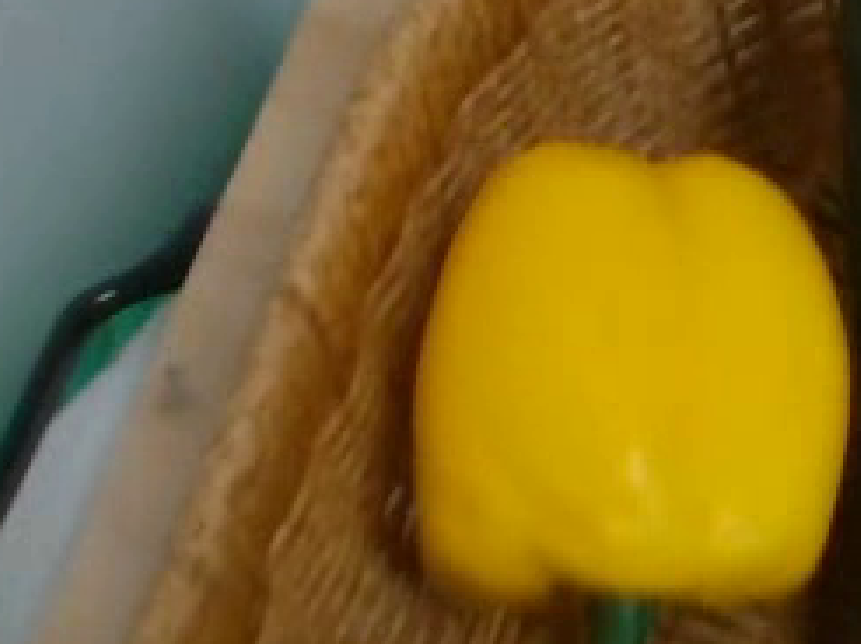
Can you tell whether the yellow pepper at column 635, row 351 is broader than 50 millimeters? Write 1 for yes and 0 for no. 1
